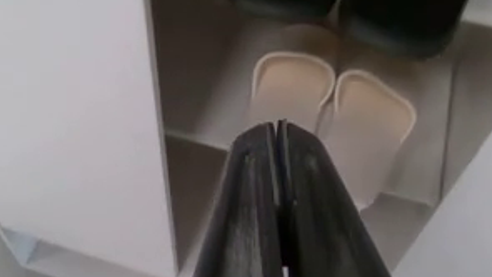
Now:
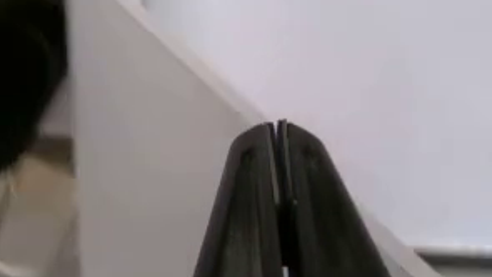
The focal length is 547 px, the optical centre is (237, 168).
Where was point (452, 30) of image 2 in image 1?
out of view
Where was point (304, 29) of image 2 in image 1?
out of view
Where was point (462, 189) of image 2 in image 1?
out of view
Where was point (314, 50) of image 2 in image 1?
out of view
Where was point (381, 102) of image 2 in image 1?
out of view
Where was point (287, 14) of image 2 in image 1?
out of view
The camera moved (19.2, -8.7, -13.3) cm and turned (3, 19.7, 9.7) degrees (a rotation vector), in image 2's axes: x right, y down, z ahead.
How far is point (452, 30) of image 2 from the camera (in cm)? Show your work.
In image 1: out of view, so can't triangulate
Depth: about 79.2 cm
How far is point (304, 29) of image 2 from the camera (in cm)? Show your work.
In image 1: out of view, so can't triangulate
Depth: about 77.4 cm
